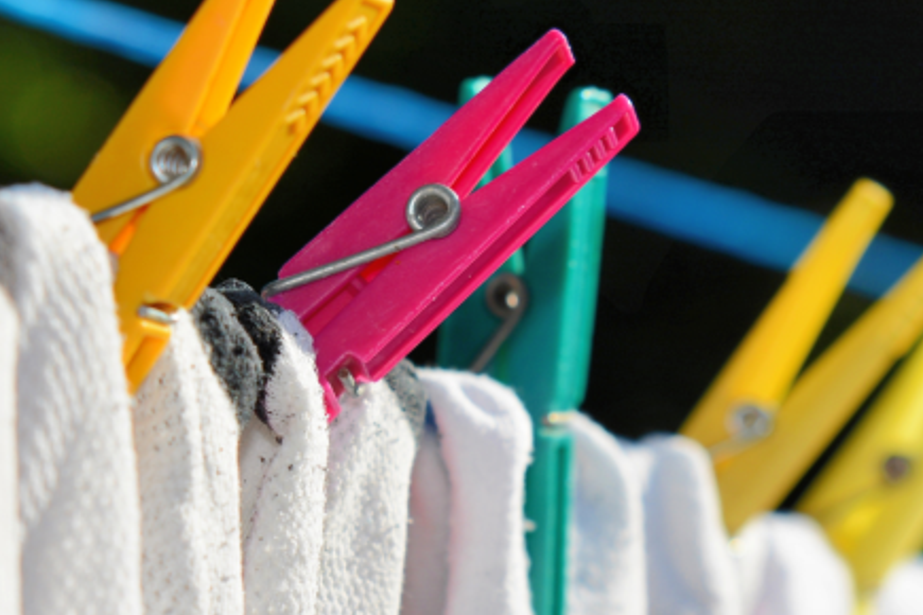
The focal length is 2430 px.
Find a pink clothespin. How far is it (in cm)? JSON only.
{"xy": [440, 221], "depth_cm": 33.9}
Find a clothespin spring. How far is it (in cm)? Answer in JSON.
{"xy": [423, 225], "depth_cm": 33.9}
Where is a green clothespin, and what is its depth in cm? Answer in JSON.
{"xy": [544, 359], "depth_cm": 38.7}
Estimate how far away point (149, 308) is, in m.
0.31
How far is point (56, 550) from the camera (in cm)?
29.6
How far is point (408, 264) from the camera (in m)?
0.34
